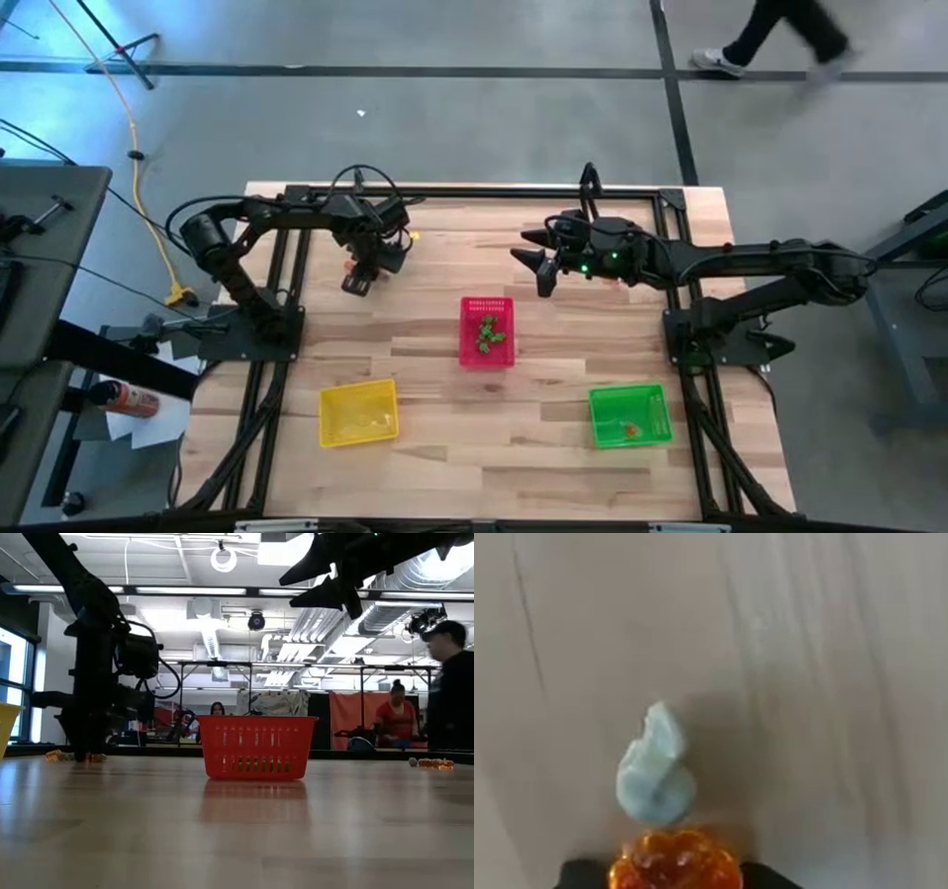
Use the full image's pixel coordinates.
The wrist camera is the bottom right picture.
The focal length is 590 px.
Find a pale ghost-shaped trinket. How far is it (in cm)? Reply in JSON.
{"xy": [658, 769], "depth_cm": 8.8}
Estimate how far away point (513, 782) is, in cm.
9.0
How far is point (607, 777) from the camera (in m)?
0.090
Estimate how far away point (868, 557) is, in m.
0.080
